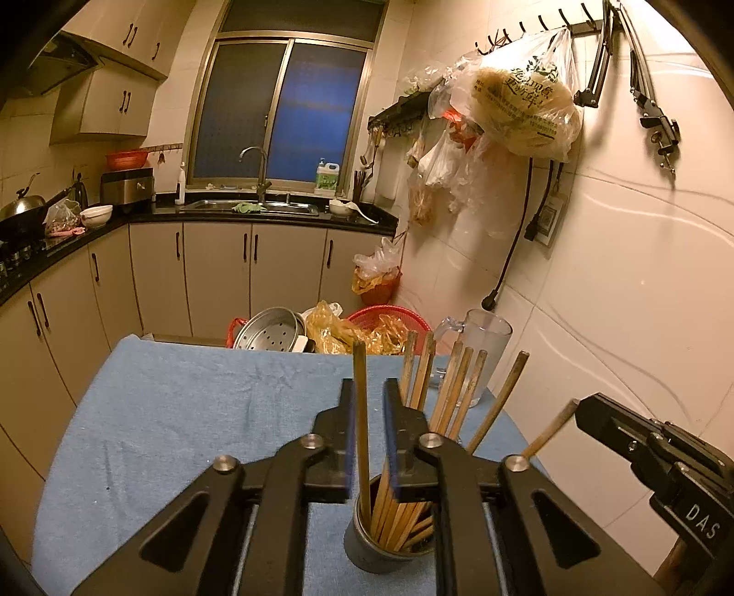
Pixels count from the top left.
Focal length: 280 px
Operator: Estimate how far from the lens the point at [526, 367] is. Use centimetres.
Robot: approximately 53.7 cm
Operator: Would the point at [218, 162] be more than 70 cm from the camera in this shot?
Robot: yes
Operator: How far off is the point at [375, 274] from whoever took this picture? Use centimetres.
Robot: approximately 120.9 cm
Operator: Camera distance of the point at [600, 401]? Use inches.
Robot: approximately 3.8 in
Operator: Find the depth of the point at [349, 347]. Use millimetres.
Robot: approximately 842 mm
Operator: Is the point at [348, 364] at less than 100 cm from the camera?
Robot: yes
